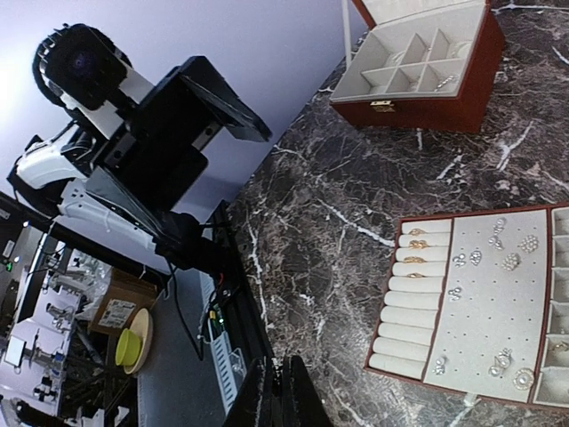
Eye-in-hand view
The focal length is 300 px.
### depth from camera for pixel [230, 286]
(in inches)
It's roughly 20.4 in from the lens.

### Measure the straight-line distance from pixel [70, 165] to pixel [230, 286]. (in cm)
Roughly 32.9 cm.

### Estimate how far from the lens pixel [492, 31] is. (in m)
Around 0.265 m.

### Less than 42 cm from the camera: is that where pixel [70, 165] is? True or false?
true

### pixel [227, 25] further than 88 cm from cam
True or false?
false

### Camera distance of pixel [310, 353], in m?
It's roughly 0.333 m from the lens.

